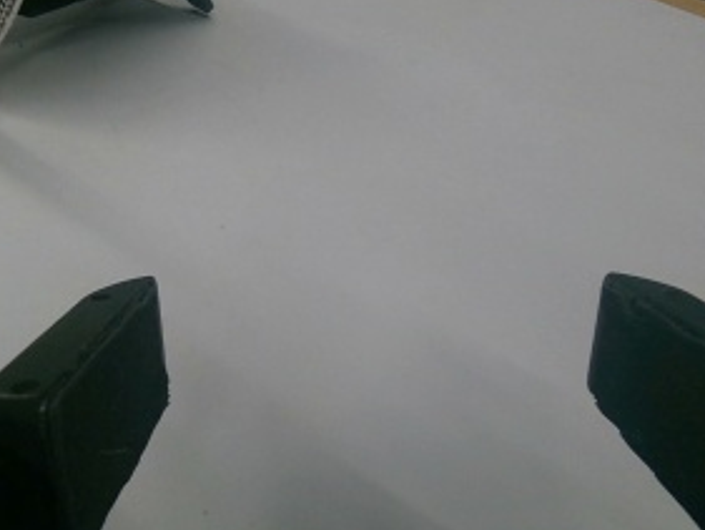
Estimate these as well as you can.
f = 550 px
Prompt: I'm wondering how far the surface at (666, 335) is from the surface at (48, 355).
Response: About 0.085 m

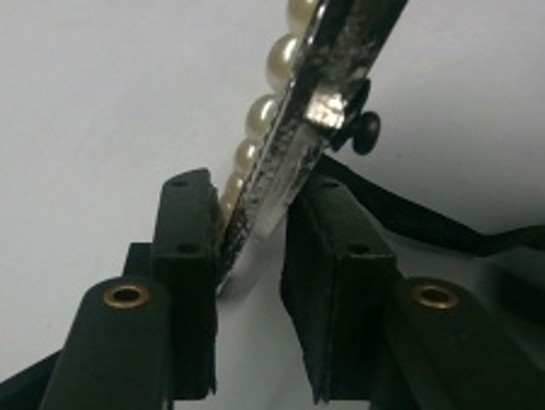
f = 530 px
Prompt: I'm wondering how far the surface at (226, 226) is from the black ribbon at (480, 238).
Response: About 0.091 m

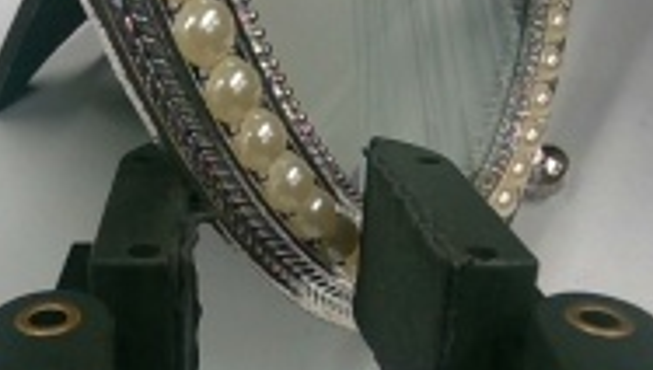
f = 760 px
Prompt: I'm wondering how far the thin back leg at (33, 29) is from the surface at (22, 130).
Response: About 0.026 m

